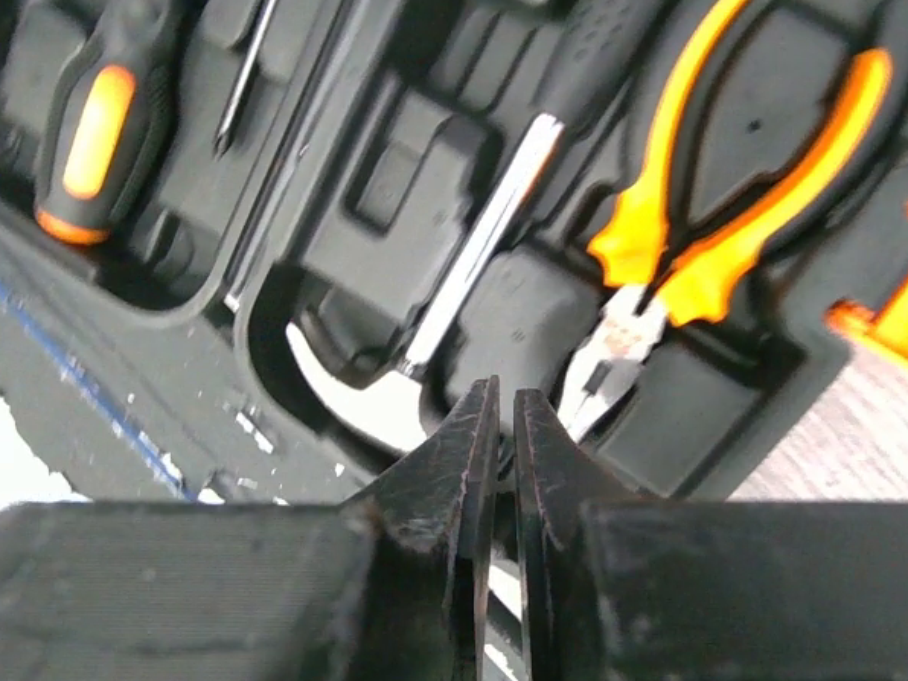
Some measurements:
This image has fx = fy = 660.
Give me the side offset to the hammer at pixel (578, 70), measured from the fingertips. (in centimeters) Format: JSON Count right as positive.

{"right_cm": 1.8}

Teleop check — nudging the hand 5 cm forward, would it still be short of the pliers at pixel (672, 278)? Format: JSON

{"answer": false}

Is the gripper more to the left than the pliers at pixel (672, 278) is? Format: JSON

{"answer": true}

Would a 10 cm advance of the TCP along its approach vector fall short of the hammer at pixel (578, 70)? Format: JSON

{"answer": false}

